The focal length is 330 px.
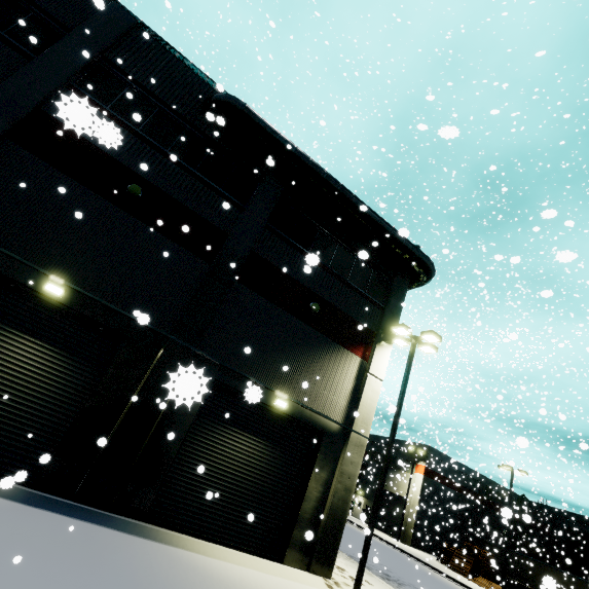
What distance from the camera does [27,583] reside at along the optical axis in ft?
16.0

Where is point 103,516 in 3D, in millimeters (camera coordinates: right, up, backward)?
(-4934, -5760, -8544)

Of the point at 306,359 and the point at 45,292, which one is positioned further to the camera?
the point at 306,359

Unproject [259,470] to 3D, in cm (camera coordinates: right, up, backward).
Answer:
(-122, -628, -1170)

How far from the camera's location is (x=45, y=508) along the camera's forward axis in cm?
762

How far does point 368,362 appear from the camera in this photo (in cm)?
1470

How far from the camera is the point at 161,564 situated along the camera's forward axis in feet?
23.9

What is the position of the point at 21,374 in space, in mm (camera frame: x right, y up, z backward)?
(-7523, -2224, -9153)

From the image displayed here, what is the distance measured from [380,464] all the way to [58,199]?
1893 inches

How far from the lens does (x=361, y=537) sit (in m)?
28.7

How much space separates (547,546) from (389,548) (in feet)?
102

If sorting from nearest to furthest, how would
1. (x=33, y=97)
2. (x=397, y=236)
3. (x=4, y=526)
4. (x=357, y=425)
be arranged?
(x=4, y=526) < (x=33, y=97) < (x=357, y=425) < (x=397, y=236)

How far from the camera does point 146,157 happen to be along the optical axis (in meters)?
11.9

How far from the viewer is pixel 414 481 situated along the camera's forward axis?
39.7 meters

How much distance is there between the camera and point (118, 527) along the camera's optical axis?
8255mm

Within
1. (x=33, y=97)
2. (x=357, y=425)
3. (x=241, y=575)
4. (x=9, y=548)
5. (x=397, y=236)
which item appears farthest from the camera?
(x=397, y=236)

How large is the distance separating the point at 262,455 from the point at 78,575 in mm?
6818

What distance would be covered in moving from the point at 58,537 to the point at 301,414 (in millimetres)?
7827

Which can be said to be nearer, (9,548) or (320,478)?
(9,548)

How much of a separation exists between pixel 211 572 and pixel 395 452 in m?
42.3

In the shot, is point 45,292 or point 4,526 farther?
point 45,292

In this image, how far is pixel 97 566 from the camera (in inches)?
241

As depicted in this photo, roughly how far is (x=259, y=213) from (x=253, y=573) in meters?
11.9
